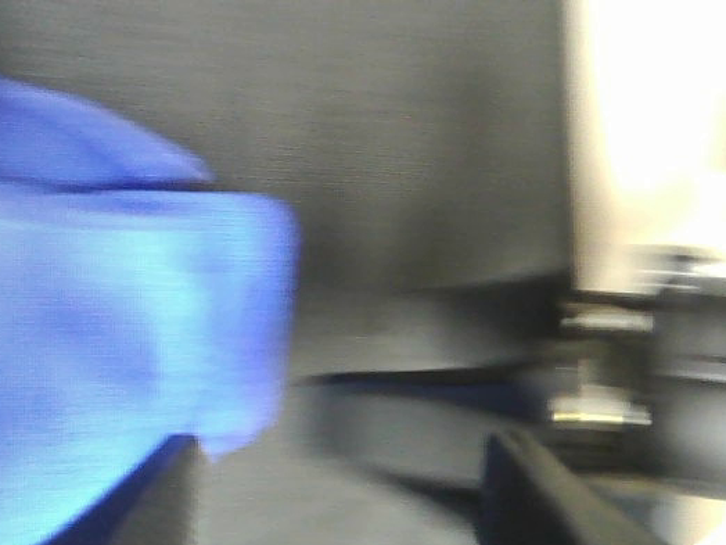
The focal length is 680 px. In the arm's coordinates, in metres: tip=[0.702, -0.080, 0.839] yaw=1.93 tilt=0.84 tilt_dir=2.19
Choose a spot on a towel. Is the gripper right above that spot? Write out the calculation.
Towel: at (69, 375)
Where the gripper would land: (64, 372)
Gap right in the image ≈ 0.001 m
Gap up in the image ≈ 0.000 m
Image right, in the arm's axes = (cos(yaw), sin(yaw)) = (cos(1.93), sin(1.93)) = (-0.352, 0.936)
Image up, in the arm's axes = (-sin(yaw), cos(yaw)) = (-0.936, -0.352)
Move = gap right × image right + gap up × image up = 0.001 × (-0.352, 0.936) + 0.000 × (-0.936, -0.352) = (0.000, 0.001) m
Target = tip + move = (0.702, -0.080) + (0.000, 0.001) = (0.702, -0.079) m
Distance to move = √(0.000² + 0.001²) = 0.001 m
Lined up (within 0.02 m)? 0.001 < 0.02, so yes
